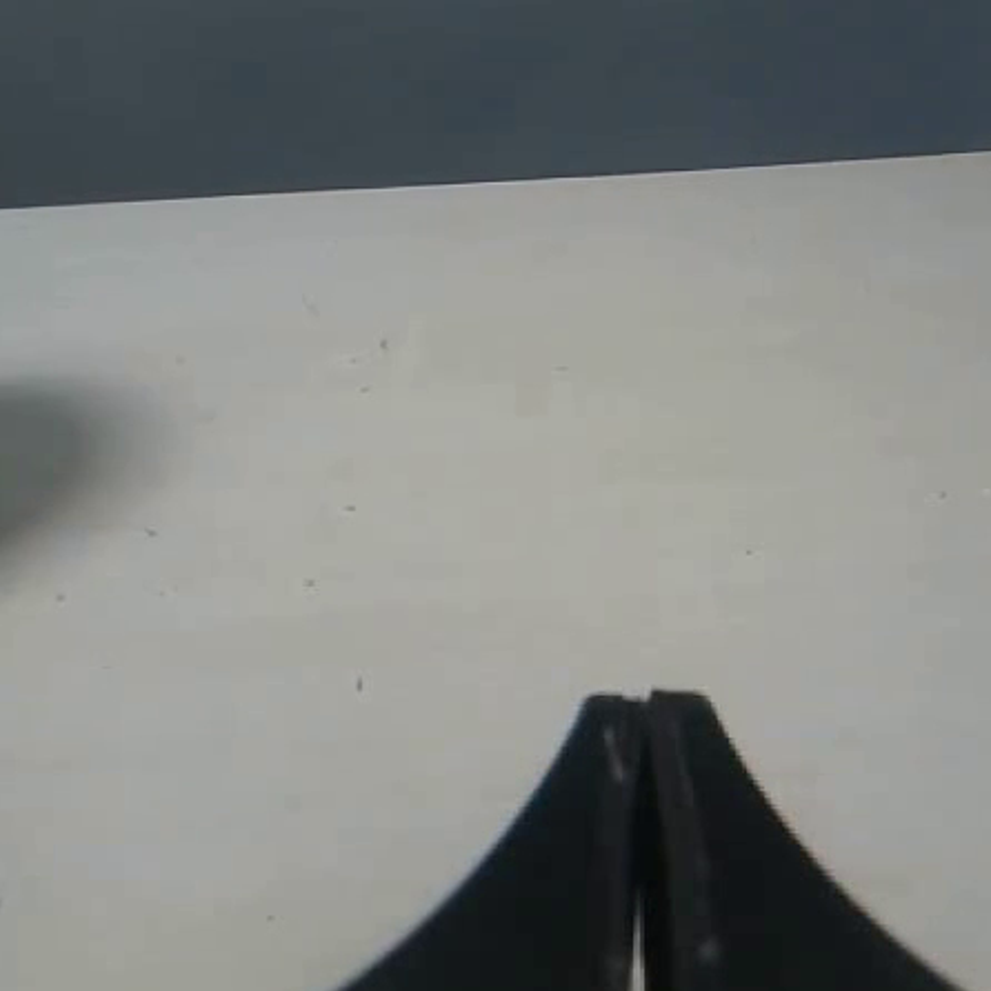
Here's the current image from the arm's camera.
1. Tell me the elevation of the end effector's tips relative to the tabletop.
roughly 15.8 centimetres
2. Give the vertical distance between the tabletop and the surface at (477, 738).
roughly 0.0 centimetres
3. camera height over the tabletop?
roughly 25.8 centimetres
